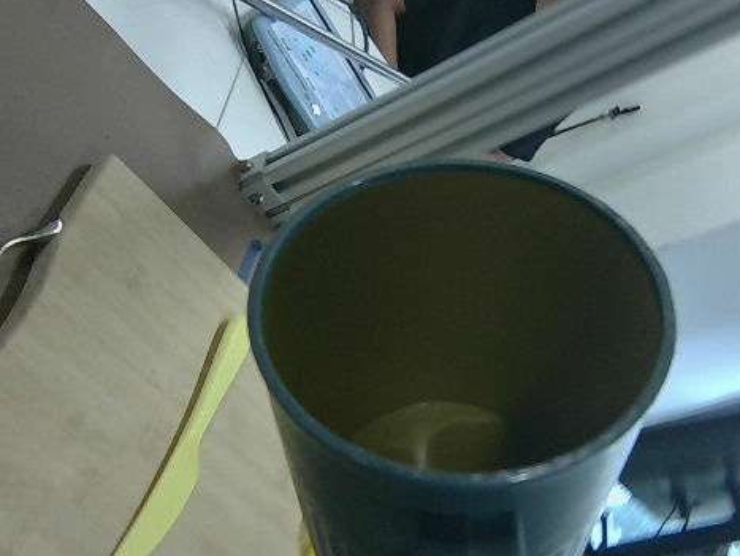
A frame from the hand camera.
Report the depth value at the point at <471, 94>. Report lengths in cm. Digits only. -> 49.1
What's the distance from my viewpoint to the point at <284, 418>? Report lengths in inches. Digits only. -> 4.6
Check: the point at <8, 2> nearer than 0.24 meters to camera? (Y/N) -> N
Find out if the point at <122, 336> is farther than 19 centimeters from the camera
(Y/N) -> Y
